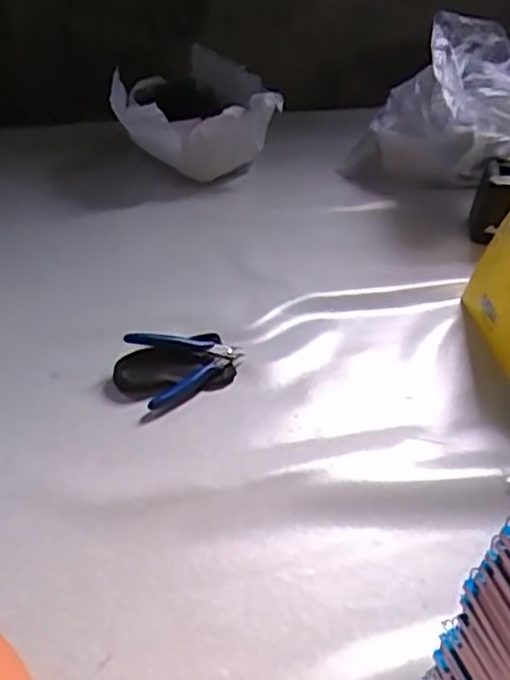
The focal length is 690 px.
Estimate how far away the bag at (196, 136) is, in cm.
101.6
